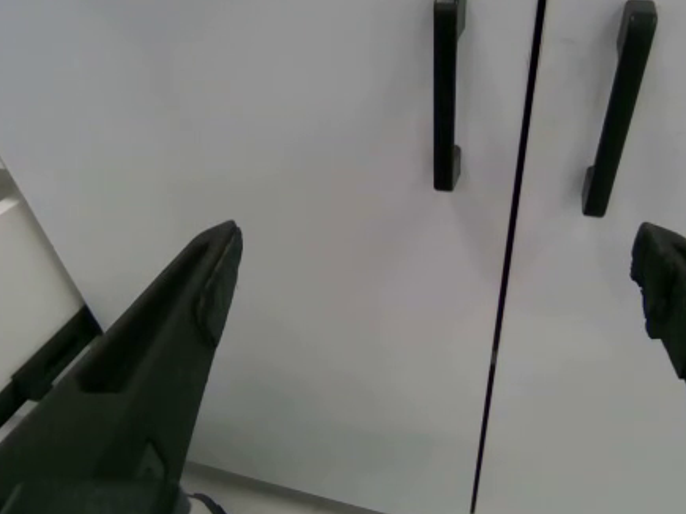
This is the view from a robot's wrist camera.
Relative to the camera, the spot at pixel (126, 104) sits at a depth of 349 mm.
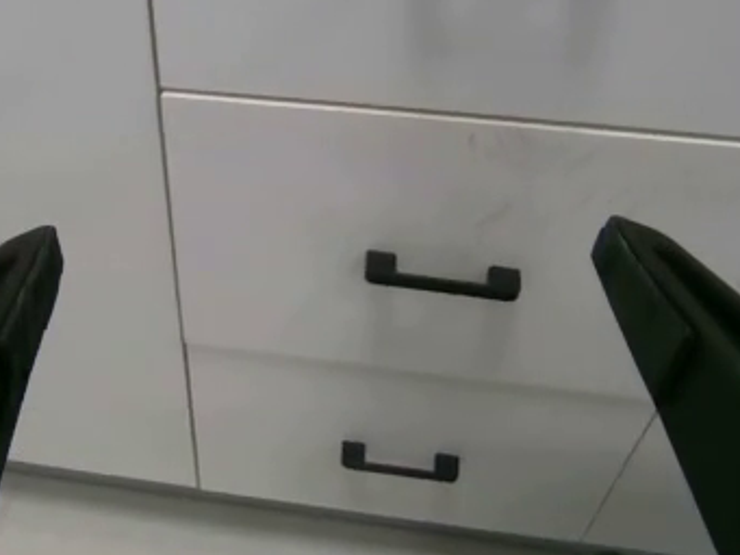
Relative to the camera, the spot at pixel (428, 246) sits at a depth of 484 mm.
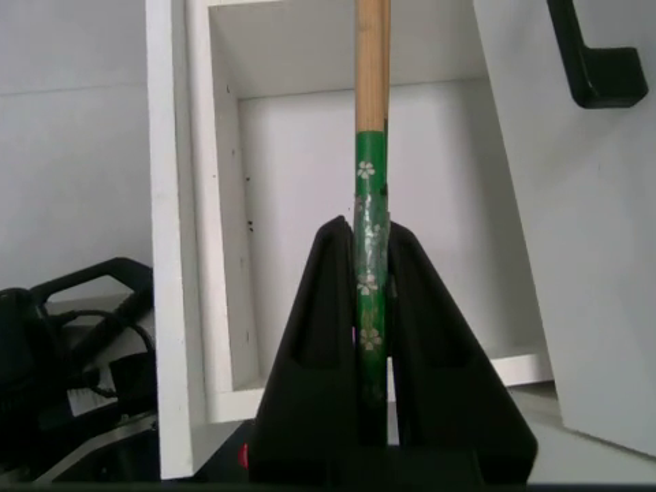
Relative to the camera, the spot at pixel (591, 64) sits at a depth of 167 mm.
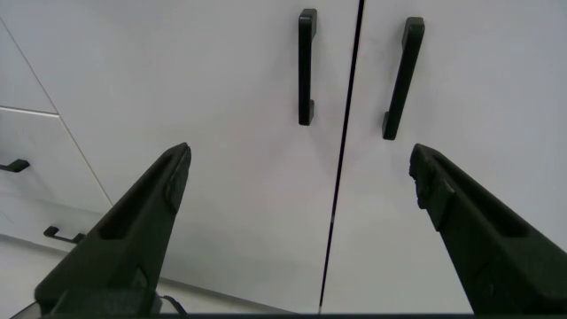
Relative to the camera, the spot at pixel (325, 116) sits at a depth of 293 mm.
